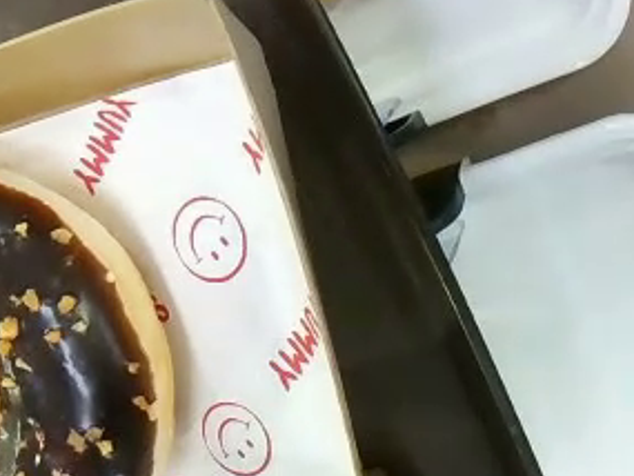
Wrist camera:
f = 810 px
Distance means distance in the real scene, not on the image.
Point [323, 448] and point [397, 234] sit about 1.9 in from each other.
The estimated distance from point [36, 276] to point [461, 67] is 12.2 in.
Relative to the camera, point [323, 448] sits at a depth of 6.0 in.
